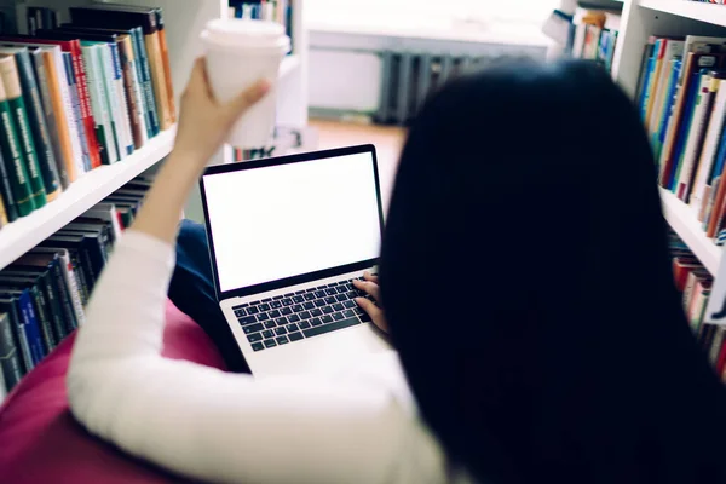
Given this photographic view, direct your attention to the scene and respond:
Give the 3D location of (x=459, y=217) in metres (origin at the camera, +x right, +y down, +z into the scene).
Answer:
(0.08, -0.02, 0.49)

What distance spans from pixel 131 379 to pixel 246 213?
1.66 ft

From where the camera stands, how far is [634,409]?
542mm

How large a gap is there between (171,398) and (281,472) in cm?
13

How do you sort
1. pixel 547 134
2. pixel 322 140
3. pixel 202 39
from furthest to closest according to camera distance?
pixel 322 140, pixel 202 39, pixel 547 134

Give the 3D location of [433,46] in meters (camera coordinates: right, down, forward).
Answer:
(0.55, -1.51, 4.62)

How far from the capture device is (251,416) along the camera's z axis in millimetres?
558

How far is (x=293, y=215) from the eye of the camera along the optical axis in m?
1.11

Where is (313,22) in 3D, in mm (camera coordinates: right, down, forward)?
(-365, -1636, 4461)

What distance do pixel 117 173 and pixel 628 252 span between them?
90 centimetres

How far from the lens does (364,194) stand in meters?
1.20

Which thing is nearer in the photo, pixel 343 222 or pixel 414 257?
pixel 414 257

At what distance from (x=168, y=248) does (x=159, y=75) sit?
761 millimetres

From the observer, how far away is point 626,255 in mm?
509

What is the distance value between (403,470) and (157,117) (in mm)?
1008

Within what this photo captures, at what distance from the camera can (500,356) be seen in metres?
0.52

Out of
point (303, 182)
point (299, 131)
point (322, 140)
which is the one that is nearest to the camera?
point (303, 182)

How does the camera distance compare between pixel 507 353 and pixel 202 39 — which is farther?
pixel 202 39

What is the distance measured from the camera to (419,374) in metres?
0.55

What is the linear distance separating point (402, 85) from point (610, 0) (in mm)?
2646

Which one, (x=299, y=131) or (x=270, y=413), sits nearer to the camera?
(x=270, y=413)

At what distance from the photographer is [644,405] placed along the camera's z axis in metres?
0.55

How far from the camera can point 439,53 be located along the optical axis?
15.0 ft
